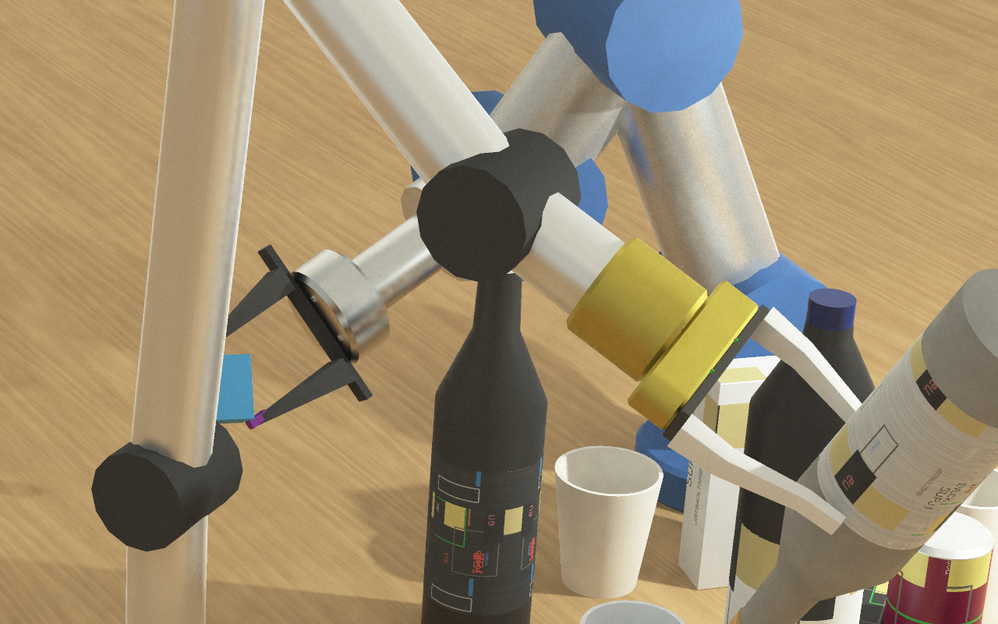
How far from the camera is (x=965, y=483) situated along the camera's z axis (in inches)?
54.47

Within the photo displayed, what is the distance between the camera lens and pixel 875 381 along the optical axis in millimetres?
2268

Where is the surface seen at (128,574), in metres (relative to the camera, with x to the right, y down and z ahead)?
(-0.239, 0.169, 1.684)

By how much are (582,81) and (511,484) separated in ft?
1.005

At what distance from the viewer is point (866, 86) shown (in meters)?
3.011

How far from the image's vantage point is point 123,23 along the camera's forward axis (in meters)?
3.041

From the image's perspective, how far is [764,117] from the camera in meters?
2.887

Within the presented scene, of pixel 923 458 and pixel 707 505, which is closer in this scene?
pixel 923 458

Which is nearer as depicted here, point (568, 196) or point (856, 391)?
point (568, 196)

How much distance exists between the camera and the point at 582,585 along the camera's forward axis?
188.9 cm

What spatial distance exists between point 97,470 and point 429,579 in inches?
10.49

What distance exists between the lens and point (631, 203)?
8.590ft

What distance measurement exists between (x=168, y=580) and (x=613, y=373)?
0.666 metres

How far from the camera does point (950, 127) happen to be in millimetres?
2897

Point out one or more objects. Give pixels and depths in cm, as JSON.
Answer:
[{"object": "cup", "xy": [604, 517], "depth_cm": 185.4}]

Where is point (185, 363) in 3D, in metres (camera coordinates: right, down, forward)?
(-0.193, 0.032, 1.604)

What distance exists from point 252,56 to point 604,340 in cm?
27.7

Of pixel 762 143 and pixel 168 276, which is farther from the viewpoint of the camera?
pixel 762 143
